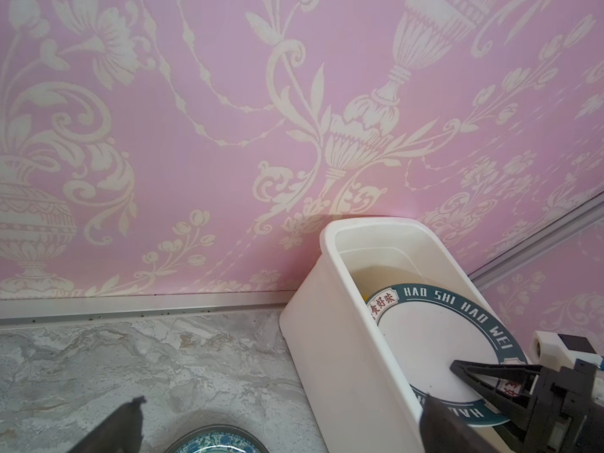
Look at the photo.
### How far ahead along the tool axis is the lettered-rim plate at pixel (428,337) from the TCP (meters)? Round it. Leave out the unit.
0.21

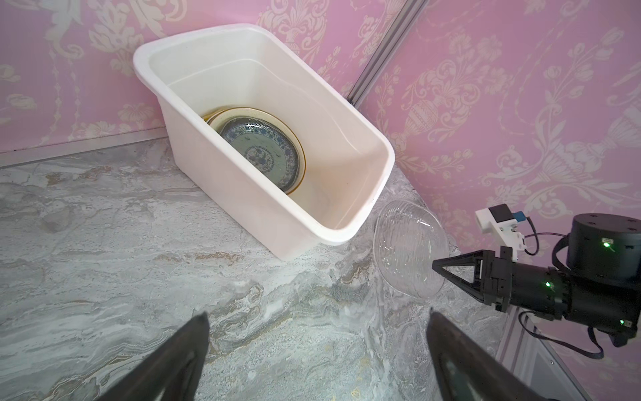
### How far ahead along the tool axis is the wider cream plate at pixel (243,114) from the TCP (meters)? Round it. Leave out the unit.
0.38

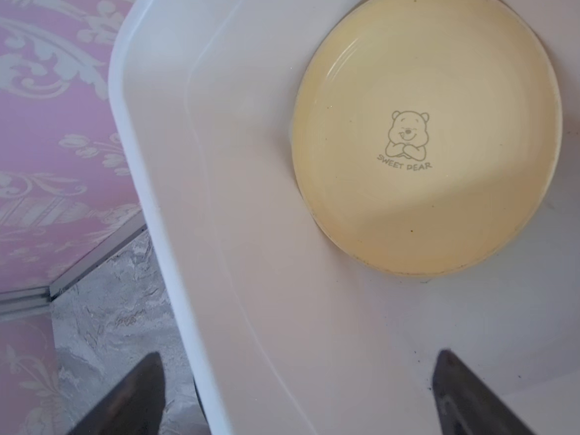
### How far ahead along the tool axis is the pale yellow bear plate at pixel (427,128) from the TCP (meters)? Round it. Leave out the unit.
0.18

